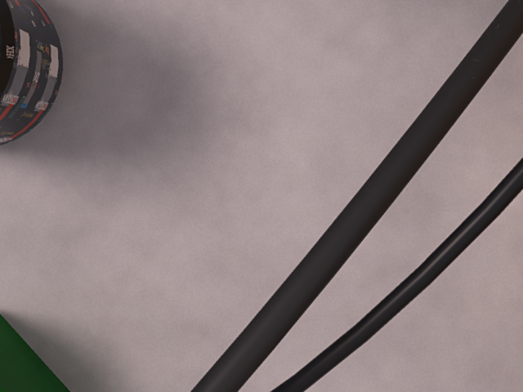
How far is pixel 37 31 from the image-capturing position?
413 millimetres

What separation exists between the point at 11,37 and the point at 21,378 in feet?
0.527

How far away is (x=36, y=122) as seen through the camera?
0.456 metres

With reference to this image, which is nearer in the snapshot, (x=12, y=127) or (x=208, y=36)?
(x=12, y=127)

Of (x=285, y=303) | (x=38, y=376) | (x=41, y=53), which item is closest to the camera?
(x=285, y=303)

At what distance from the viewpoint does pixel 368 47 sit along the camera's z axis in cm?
46.5

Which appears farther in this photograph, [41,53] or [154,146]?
[154,146]

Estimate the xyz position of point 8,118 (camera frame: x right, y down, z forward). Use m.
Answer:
(-0.110, -0.034, 0.405)

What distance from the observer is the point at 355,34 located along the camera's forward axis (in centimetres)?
46.5

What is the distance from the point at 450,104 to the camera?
28.8 centimetres

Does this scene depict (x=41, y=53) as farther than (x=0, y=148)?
No

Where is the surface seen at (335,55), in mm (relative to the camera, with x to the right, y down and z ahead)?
(37, -70, 465)

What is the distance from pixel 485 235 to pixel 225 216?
0.132m

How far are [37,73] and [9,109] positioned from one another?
0.025 m

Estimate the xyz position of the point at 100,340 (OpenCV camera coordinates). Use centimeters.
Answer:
(-8.2, 7.3, 47.2)

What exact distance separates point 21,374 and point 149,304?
0.237ft

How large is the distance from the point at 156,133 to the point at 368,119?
106 millimetres

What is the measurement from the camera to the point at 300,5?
46.4 centimetres

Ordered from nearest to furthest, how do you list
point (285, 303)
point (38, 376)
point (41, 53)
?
1. point (285, 303)
2. point (41, 53)
3. point (38, 376)

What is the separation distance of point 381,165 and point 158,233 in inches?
8.24

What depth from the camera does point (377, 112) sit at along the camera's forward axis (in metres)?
0.467

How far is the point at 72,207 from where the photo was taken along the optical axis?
469 mm

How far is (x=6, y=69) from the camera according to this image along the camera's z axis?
1.212 ft
